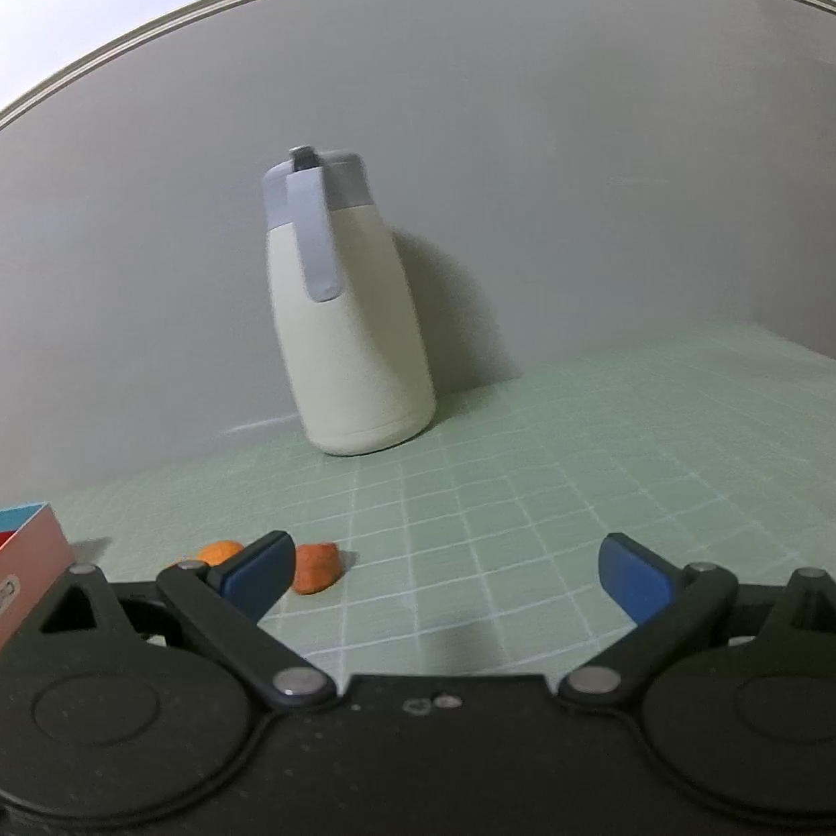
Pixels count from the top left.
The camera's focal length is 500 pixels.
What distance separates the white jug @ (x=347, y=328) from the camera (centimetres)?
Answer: ~39.4 cm
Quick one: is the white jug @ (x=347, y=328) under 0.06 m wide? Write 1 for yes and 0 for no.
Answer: 0
